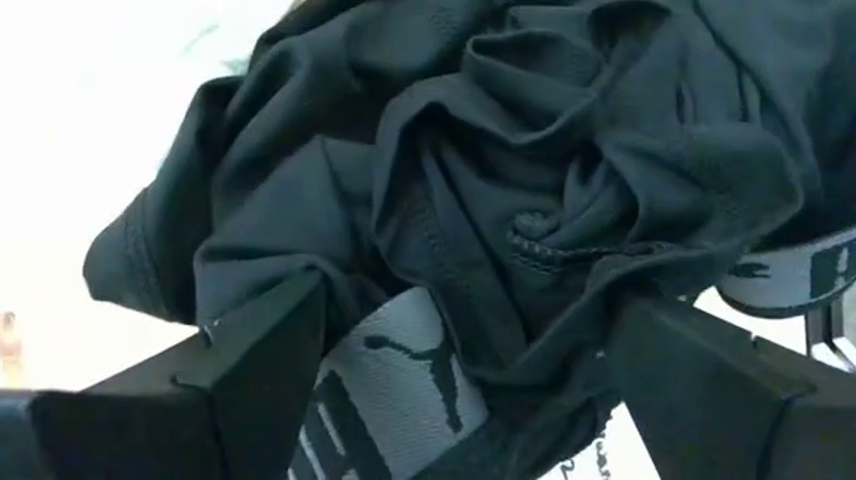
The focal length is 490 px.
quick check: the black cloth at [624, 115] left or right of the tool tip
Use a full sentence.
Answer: To center on the black cloth, the arm must translate right.
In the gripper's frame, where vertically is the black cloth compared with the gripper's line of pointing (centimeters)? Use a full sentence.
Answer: In the wrist camera image, the vertical offset of the black cloth from the gripper's pointing line is 4.1 centimeters up.
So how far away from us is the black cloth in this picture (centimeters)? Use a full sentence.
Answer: Looking through the camera, the black cloth is about 9.7 centimeters away.
